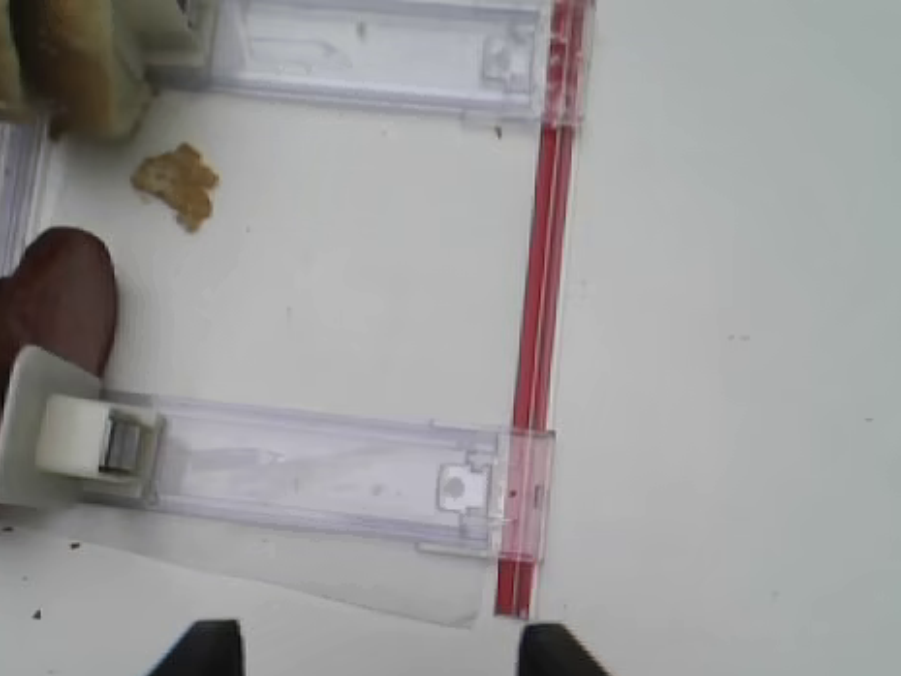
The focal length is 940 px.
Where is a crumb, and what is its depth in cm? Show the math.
Location: (177, 175)
Opposite edges: (151, 157), (211, 206)
Size in pixels = sqrt((211 - 151)^2 + (206 - 157)^2) = 77 px
Real size: about 2.4 cm
Distance = focal length * real size / size in pixels = 940 * 2.4 / 77 = 29.3 cm
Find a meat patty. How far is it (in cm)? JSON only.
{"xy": [57, 305], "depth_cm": 24.2}
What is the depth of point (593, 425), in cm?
27.9
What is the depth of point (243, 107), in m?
0.294
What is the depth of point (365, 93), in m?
0.293
